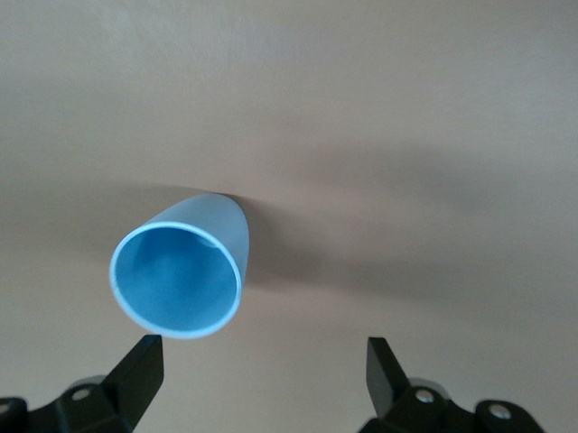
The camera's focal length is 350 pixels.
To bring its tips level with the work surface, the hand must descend 0.149 m.
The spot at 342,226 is 0.000 m above the work surface.
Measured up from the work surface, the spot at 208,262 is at 0.020 m.
